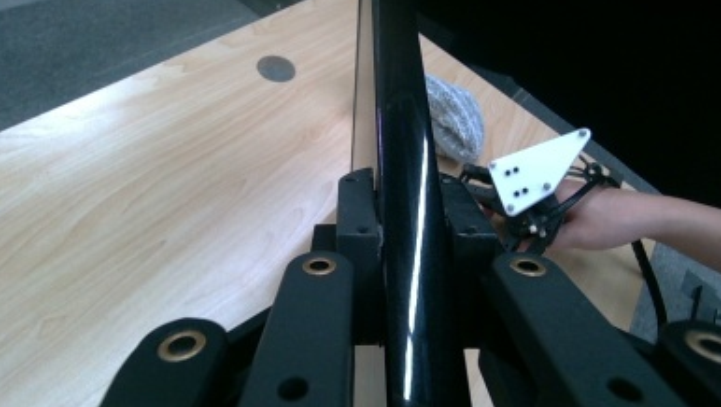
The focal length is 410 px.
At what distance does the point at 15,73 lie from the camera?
115.0 centimetres

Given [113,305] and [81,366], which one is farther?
[113,305]

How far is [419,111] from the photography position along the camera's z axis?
0.330ft

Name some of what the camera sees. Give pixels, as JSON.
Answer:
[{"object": "board", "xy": [365, 98]}]

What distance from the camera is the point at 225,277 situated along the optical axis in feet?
1.182

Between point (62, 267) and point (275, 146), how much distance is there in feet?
0.739

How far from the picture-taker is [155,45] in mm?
1343

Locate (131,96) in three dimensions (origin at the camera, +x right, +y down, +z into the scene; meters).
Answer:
(-0.249, -0.117, 0.434)

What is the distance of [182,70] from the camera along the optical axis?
47.2 cm

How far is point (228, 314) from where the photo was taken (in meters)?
0.344

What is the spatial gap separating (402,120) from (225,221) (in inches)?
12.72

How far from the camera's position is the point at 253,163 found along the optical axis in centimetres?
43.1

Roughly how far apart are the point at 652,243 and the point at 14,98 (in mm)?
1505

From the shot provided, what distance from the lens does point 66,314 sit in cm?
31.2

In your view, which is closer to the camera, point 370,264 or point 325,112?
point 370,264

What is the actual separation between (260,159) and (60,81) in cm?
112.0

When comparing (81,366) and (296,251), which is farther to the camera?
(296,251)

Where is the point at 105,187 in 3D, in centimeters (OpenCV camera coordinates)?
(-23.8, -1.5, 37.3)
